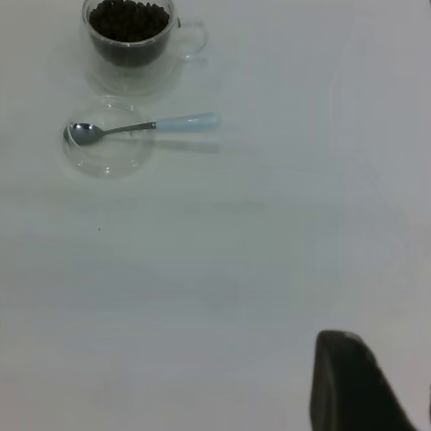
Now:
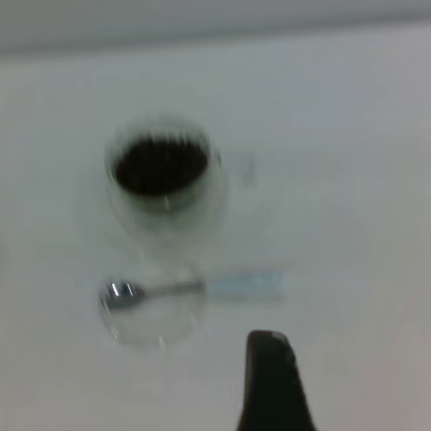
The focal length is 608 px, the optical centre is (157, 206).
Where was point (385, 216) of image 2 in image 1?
[311, 93]
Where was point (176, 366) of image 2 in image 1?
[125, 188]
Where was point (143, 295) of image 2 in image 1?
[102, 134]
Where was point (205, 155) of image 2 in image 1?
[168, 17]
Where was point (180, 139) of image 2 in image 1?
[147, 2]
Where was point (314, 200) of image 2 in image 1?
[254, 77]
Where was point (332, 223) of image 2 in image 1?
[267, 95]
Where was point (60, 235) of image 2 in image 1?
[30, 82]
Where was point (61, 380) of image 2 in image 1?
[23, 191]
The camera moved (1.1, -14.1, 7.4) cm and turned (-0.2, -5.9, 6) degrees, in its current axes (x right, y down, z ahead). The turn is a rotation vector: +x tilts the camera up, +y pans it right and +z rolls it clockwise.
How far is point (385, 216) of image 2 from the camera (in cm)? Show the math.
Match in image 1: (311, 93)
Lens distortion: small
With the camera's turn undone = (311, 93) rotated by (0.2, 5.9, -6) degrees = (366, 68)
Shift in y = 68 - 216 = -148 px
Pixels from centre = 68 - 206 = -138 px
Depth = (focal length × move down - pixels from centre × move ahead) / shift = (608 × (-14.1) - (-138) × 7.4) / (-148) = (-8572.8 - (-1021.2)) / (-148) = -7551.6 / (-148) = 51.0 cm
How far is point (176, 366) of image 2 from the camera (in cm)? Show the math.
Match in image 1: (125, 188)
Lens distortion: small
With the camera's turn undone = (125, 188) rotated by (0.2, 5.9, -6) degrees = (186, 186)
Shift in y = 186 - 366 = -180 px
Pixels from centre = 186 - 206 = -20 px
Depth = (focal length × move down - pixels from centre × move ahead) / shift = (608 × (-14.1) - (-20) × 7.4) / (-180) = (-8572.8 - (-148)) / (-180) = -8424.8 / (-180) = 46.8 cm
